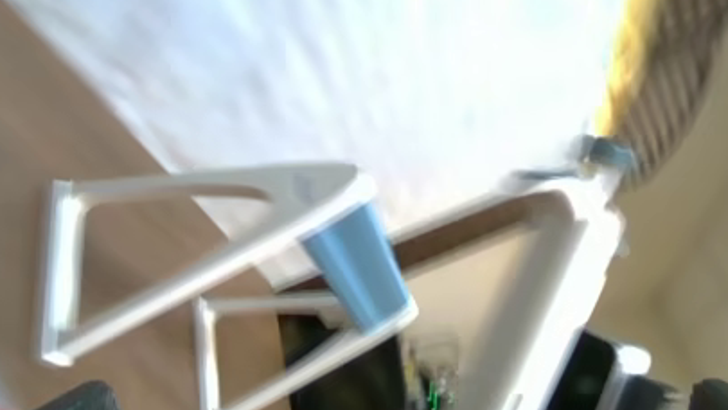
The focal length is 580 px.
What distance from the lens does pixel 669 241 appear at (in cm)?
344.2

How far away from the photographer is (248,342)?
94.3cm

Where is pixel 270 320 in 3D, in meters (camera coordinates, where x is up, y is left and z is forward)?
(-0.216, 0.172, 1.096)

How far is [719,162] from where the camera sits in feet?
9.52

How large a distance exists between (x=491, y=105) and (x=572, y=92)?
0.14 m

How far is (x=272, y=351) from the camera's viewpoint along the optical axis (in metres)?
1.05

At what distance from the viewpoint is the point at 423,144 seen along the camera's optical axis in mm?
913

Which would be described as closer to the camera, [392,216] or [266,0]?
[266,0]

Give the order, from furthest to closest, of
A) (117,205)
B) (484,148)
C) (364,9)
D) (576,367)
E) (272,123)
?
(484,148) > (272,123) > (364,9) > (117,205) > (576,367)

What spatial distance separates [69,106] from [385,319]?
40.2 centimetres

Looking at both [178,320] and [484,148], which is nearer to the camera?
[178,320]

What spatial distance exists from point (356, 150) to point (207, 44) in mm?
288

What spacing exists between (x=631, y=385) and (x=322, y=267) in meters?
0.35

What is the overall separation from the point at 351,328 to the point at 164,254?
24.4 centimetres

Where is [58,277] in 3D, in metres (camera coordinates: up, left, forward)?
(-0.059, 0.248, 0.483)

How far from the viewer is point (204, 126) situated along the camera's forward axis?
77.6 cm

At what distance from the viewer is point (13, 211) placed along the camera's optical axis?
0.46 meters

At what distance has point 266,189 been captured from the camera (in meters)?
0.50

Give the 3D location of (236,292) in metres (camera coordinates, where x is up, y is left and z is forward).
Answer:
(-0.141, 0.205, 0.954)

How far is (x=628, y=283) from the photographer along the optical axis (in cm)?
368.2

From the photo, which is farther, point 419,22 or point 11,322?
point 419,22

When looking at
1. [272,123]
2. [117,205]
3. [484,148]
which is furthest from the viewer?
[484,148]

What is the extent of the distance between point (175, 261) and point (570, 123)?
0.66 metres
